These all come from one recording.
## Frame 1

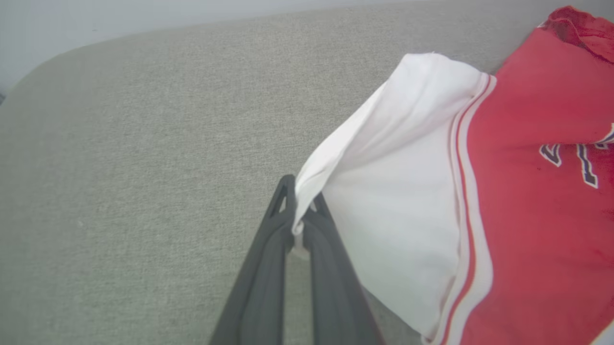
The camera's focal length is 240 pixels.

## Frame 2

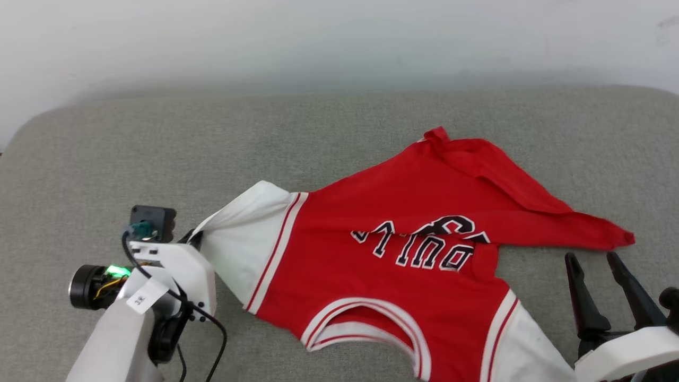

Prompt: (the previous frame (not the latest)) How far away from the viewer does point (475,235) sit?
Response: 0.143m

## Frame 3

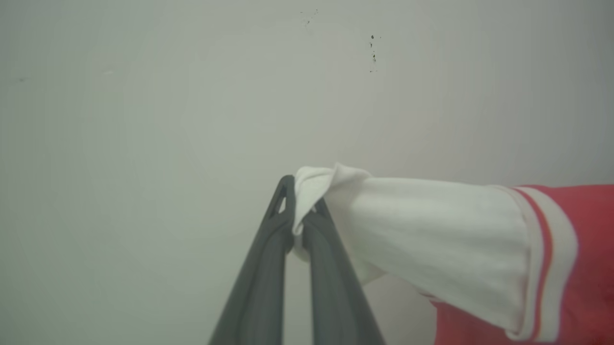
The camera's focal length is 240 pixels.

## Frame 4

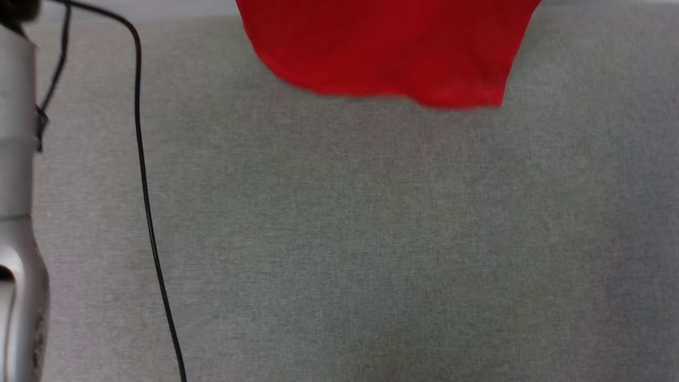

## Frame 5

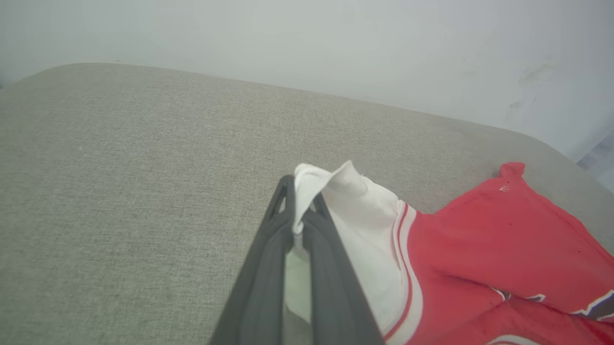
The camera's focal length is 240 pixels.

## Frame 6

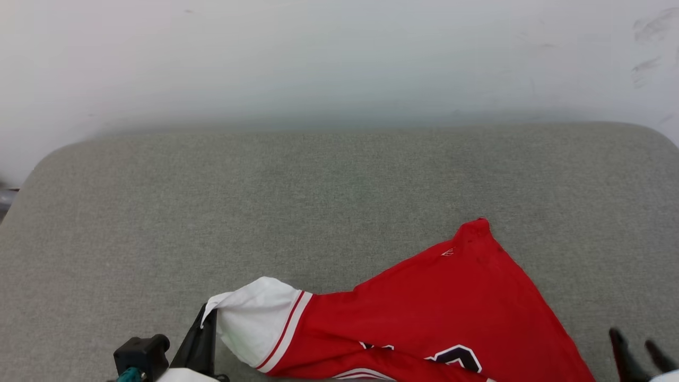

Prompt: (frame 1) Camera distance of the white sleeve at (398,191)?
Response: 0.149m

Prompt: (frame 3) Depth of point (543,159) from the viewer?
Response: 0.352m

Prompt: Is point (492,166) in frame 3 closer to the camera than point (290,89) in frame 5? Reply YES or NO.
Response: YES

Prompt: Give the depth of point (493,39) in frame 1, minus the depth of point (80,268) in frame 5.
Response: 0.101m

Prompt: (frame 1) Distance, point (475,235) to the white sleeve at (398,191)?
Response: 0.055m

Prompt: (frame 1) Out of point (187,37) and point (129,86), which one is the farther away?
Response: Point (187,37)

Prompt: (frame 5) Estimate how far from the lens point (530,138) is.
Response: 0.546m

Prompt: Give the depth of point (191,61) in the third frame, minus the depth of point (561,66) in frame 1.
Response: 0.207m

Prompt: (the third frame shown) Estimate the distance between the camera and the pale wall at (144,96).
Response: 0.403m

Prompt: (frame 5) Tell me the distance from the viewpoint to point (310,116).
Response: 0.360m

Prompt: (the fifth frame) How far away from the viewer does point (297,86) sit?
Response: 0.625m

